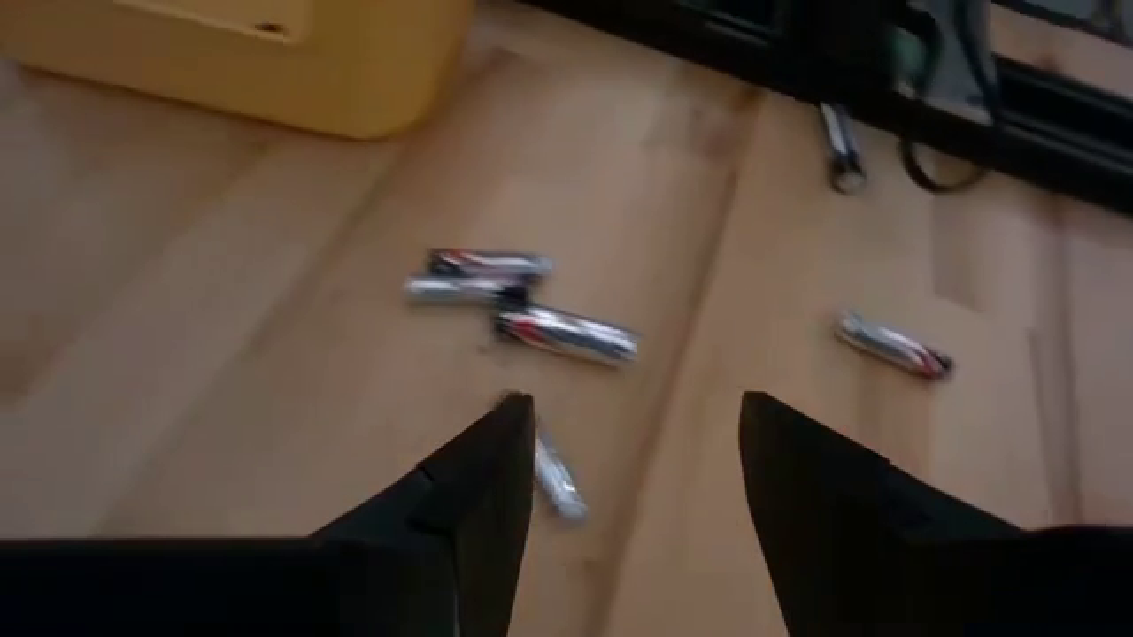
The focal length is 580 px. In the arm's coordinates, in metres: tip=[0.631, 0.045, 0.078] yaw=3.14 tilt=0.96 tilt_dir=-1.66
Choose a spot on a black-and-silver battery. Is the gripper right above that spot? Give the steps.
Black-and-silver battery: pixel (843, 165)
Where the gripper would land: (573, 527)
Error right in the image ≈ 0.125 m
Error up in the image ≈ 0.163 m
Image right, in the arm's axes = (cos(yaw), sin(yaw)) = (cos(3.14), sin(3.14)) = (-1.000, 0.002)
Image up, in the arm's axes = (-sin(yaw), cos(yaw)) = (-0.002, -1.000)
Move = error right × image right + error up × image up = 0.125 × (-1.000, 0.002) + 0.163 × (-0.002, -1.000) = (-0.125, -0.163) m
Goal = tip + move = (0.631, 0.045) + (-0.125, -0.163) = (0.506, -0.118) m
Length of the move = √((-0.125)² + (-0.163)²) = 0.205 m
Lined up (within 0.02 m)? 0.205 ≥ 0.02, so no
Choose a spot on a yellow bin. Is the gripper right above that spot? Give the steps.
Yellow bin: pixel (331, 68)
Where the gripper would land: (573, 527)
Error right in the image ≈ -0.092 m
Error up in the image ≈ 0.143 m
Image right, in the arm's axes = (cos(yaw), sin(yaw)) = (cos(3.14), sin(3.14)) = (-1.000, 0.002)
Image up, in the arm's axes = (-sin(yaw), cos(yaw)) = (-0.002, -1.000)
Move = error right × image right + error up × image up = -0.092 × (-1.000, 0.002) + 0.143 × (-0.002, -1.000) = (0.092, -0.143) m
Goal = tip + move = (0.631, 0.045) + (0.092, -0.143) = (0.723, -0.098) m
Length of the move = √(0.092² + (-0.143)²) = 0.170 m
Lined up (within 0.02 m)? 0.170 ≥ 0.02, so no
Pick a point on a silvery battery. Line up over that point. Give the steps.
Silvery battery: pixel (572, 335)
Where the gripper would land: (573, 527)
Error right in the image ≈ -0.001 m
Error up in the image ≈ 0.061 m
Image right, in the arm's axes = (cos(yaw), sin(yaw)) = (cos(3.14), sin(3.14)) = (-1.000, 0.002)
Image up, in the arm's axes = (-sin(yaw), cos(yaw)) = (-0.002, -1.000)
Move = error right × image right + error up × image up = -0.001 × (-1.000, 0.002) + 0.061 × (-0.002, -1.000) = (0.001, -0.061) m
Goal = tip + move = (0.631, 0.045) + (0.001, -0.061) = (0.632, -0.016) m
Length of the move = √(0.001² + (-0.061)²) = 0.061 m
Already lined up (within 0.02 m)? 0.061 ≥ 0.02, so no
